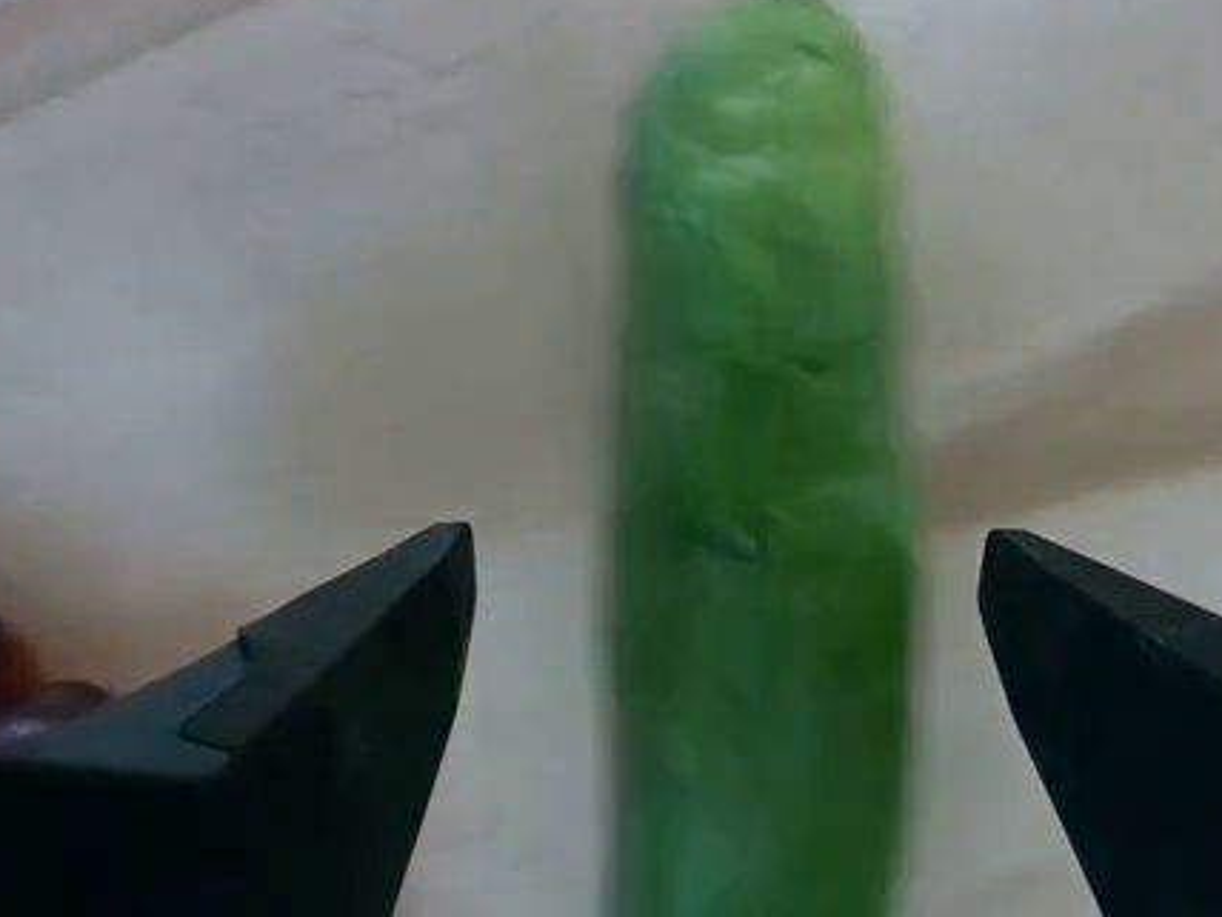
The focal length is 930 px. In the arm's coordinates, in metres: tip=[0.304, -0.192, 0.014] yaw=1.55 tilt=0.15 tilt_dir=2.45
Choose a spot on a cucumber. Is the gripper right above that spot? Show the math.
Cucumber: at (763, 432)
Spot straight below the gripper: (741, 556)
Offset right in the picture ~ 0.003 m
Offset up in the picture ~ 0.015 m
Picture right, in the arm's axes = (cos(yaw), sin(yaw)) = (cos(1.55), sin(1.55)) = (0.021, 1.000)
Picture up, in the arm's axes = (-sin(yaw), cos(yaw)) = (-1.000, 0.021)
Move = offset right * picture right + offset up * picture up = 0.003 * (0.021, 1.000) + 0.015 * (-1.000, 0.021) = (-0.015, 0.003) m
Goal = tip + move = (0.304, -0.192) + (-0.015, 0.003) = (0.289, -0.189) m
Length of the move = sqrt((-0.015)**2 + 0.003**2) = 0.015 m
Lined up (within 0.02 m)? 0.015 < 0.02, so yes
